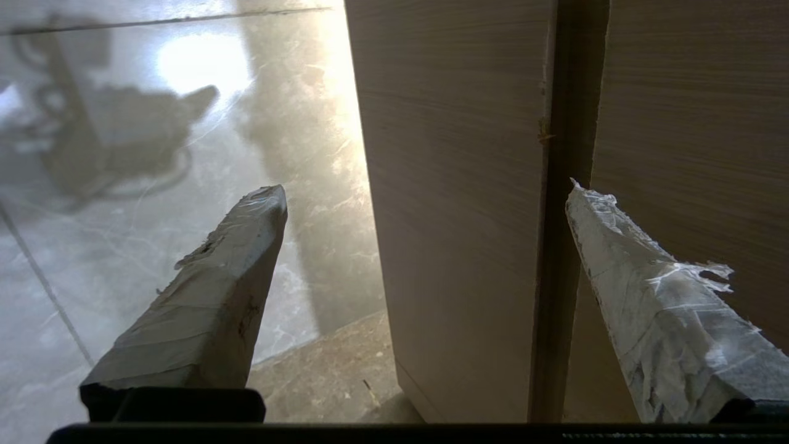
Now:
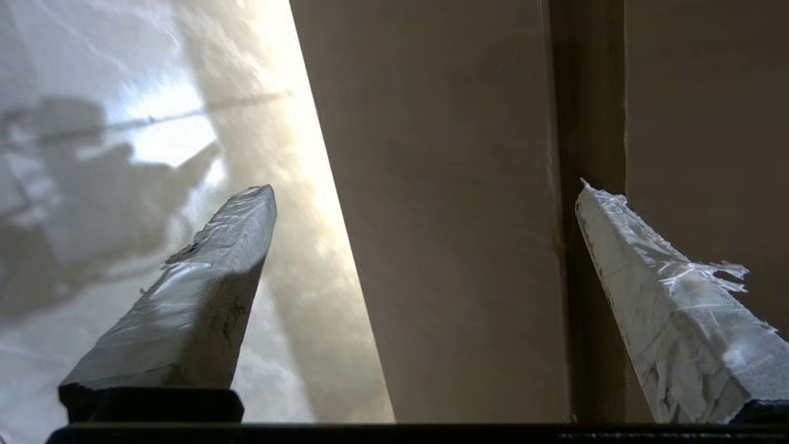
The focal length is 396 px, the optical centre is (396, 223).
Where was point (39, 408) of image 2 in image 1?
[81, 272]
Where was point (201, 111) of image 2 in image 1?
[233, 14]
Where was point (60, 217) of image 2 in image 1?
[103, 103]
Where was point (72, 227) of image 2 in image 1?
[113, 114]
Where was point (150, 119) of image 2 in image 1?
[188, 19]
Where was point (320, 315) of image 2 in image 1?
[329, 229]
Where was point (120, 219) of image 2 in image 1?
[156, 112]
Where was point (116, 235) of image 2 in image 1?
[152, 127]
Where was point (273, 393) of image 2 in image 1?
[281, 293]
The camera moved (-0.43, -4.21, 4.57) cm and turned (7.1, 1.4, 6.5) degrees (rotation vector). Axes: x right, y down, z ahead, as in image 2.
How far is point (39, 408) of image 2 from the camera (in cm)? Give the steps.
Same point in image 1: (81, 272)
Lens distortion: small
Without the rotation = (81, 272) rotated by (-7.1, -1.4, -6.5) degrees = (66, 362)
Shift in y = 362 − 408 = -46 px
Pixels from centre = 362 − 223 = 139 px
Depth = (focal length × move down − pixels from centre × move ahead) / shift = (396 × (-4.21) − 139 × 4.57) / (-46) = (-1667.16 − 635.23) / (-46) = -2302.39 / (-46) = 50.1 cm
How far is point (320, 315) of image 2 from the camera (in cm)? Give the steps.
Same point in image 1: (329, 229)
Lens distortion: small
Without the rotation = (329, 229) rotated by (-7.1, -1.4, -6.5) degrees = (322, 287)
Shift in y = 287 − 315 = -28 px
Pixels from centre = 287 − 223 = 64 px
Depth = (focal length × move down − pixels from centre × move ahead) / shift = (396 × (-4.21) − 64 × 4.57) / (-28) = (-1667.16 − 292.48) / (-28) = -1959.64 / (-28) = 70.0 cm
